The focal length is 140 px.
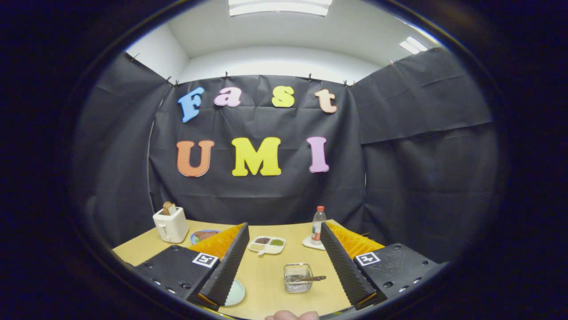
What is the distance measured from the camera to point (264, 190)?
3.119ft

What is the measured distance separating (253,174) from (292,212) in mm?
417

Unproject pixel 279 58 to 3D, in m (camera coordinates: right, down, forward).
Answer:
(-0.087, -1.269, 1.102)

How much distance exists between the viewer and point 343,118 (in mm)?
1055

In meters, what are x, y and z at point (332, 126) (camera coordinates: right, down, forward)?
(0.346, -0.330, 1.043)

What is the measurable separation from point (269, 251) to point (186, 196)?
76.0 centimetres

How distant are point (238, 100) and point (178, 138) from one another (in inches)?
23.05

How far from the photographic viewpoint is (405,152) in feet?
2.128

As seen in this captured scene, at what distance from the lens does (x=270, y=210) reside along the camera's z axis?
94.0 centimetres

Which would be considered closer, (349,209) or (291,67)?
(349,209)

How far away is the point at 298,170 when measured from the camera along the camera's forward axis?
100.3 centimetres

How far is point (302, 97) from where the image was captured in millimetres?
1056

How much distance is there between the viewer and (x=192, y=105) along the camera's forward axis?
2.915 ft

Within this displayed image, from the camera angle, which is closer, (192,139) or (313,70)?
(192,139)

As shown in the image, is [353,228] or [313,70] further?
[313,70]

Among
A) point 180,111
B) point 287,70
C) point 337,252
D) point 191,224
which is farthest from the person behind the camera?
point 287,70

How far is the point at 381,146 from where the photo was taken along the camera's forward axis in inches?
33.26

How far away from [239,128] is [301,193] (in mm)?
687

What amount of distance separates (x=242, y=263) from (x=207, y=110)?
1137 millimetres

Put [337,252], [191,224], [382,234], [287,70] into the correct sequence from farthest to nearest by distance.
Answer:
1. [287,70]
2. [382,234]
3. [191,224]
4. [337,252]

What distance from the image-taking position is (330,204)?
1027mm

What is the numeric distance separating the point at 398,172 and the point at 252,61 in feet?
5.512

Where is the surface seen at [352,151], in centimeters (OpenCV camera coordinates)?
(49.4, -10.3, 101.8)
